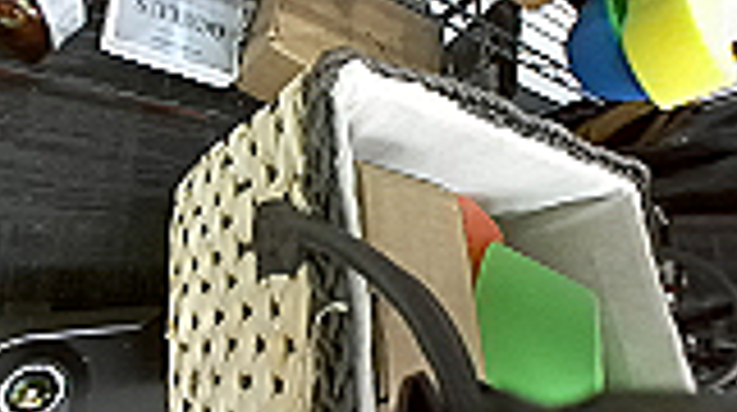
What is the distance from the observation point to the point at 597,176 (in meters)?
0.390

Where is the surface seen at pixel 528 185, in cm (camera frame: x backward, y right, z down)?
(-40.4, 15.6, -2.0)

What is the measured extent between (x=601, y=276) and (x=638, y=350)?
0.235ft

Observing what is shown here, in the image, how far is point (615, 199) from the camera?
1.337 ft

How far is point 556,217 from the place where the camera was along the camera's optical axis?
43.8cm

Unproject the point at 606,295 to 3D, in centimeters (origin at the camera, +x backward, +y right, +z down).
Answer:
(-40.0, 23.1, 8.7)

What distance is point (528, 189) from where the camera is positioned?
41.3cm

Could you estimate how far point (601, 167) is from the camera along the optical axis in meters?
0.382

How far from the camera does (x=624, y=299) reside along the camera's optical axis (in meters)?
0.389

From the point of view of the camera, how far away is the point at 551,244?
43.7 centimetres

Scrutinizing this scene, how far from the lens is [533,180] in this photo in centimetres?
39.4
